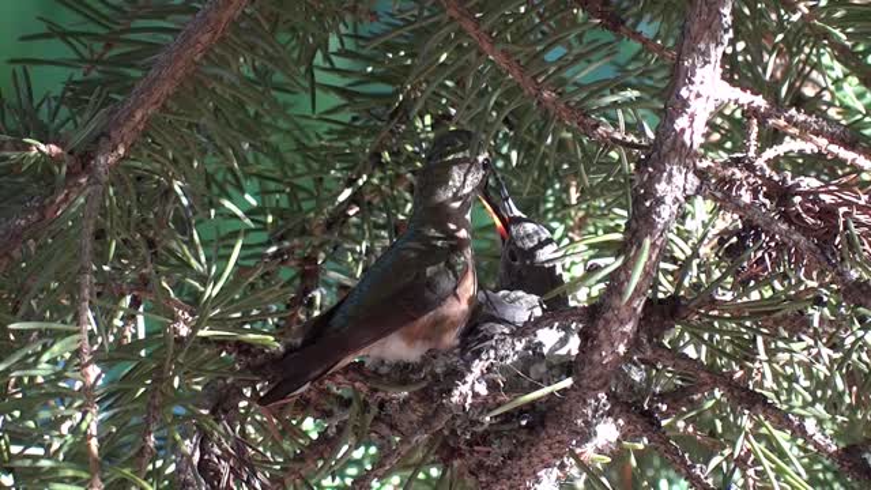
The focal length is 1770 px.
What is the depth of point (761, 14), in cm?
34.9
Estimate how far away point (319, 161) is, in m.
0.384
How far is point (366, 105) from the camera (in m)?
0.370
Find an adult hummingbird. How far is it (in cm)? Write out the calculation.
Position in the image: (402, 281)
Edge pixels: (271, 403), (483, 158)
Apparent size = √((483 - 271)² + (403 - 158)²) = 324 px
True size ≈ 7.0 cm
Distance = focal length · true size / apparent size = 1770 · 7.0 / 324 = 38.2 cm
